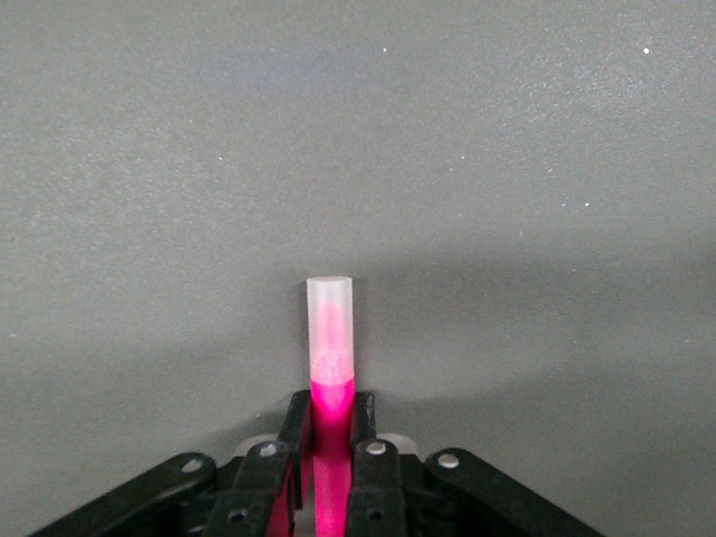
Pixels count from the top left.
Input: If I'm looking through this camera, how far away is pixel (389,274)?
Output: 15.7 centimetres.
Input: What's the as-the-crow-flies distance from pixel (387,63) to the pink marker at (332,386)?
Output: 11.3 centimetres.
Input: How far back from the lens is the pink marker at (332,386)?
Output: 14.6 centimetres.
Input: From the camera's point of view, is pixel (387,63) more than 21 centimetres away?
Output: No.
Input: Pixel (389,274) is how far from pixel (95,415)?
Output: 11.7 centimetres.
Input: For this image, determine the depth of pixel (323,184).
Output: 15.2 centimetres.
